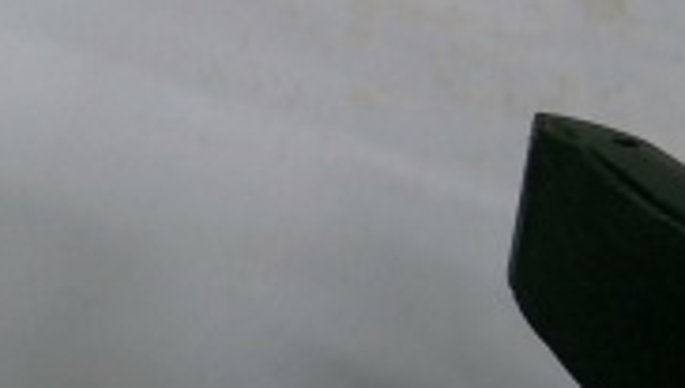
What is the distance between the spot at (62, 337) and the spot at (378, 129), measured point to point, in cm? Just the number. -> 6.7
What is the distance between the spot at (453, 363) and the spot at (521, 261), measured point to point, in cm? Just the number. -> 3.5
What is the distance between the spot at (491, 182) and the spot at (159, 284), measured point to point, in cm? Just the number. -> 6.2
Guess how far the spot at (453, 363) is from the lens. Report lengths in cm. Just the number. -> 13.2
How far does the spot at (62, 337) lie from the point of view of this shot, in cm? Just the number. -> 11.8
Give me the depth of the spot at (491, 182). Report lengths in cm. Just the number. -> 15.2
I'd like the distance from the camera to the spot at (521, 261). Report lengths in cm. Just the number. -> 10.3
